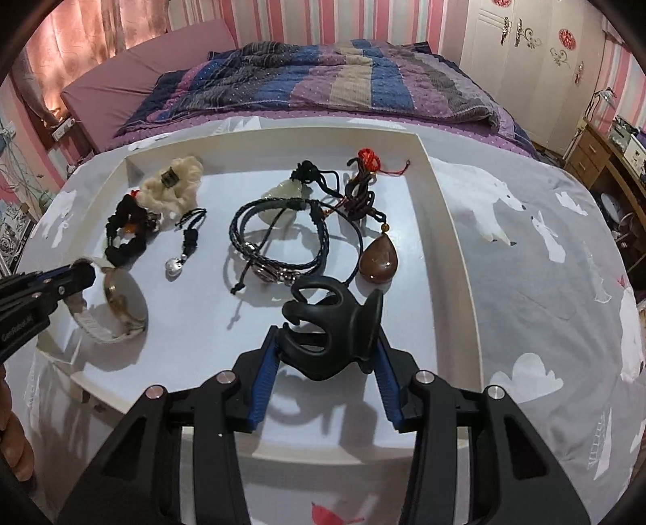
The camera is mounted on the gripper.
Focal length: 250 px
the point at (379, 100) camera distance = 76.5 cm
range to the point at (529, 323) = 13.5 cm
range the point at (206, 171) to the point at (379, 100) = 82.2 cm
